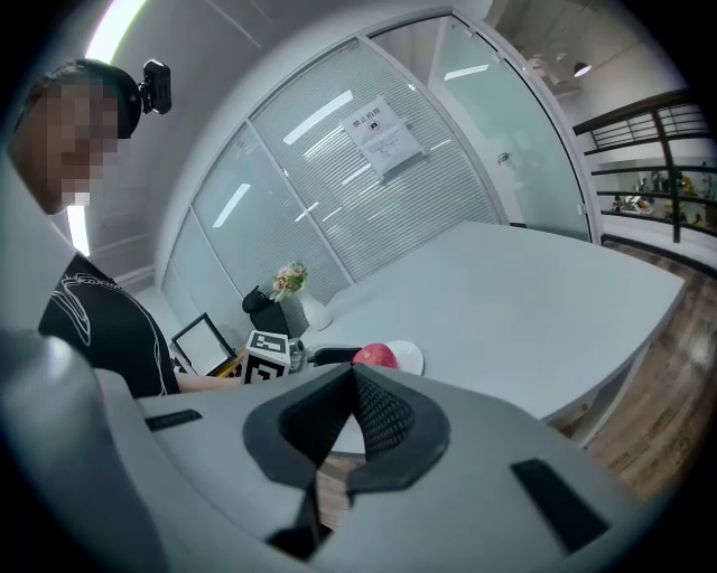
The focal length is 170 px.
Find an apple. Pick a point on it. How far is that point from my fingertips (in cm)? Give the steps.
Where the fingertips would meet: pixel (346, 362), depth ≈ 10.7 cm
Apple: pixel (376, 355), depth ≈ 25.7 cm
Ahead = object depth − fingertip depth = 25.7 − 10.7 = 15.0 cm
Right of the fingertips ≈ 3.9 cm
Down from the fingertips ≈ 6.3 cm
Distance = √(ahead² + right² + down²) = √(15.0² + 3.9² + 6.3²) = 16.7 cm
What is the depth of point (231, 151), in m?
1.04
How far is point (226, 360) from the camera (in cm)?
113.8
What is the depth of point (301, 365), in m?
0.24
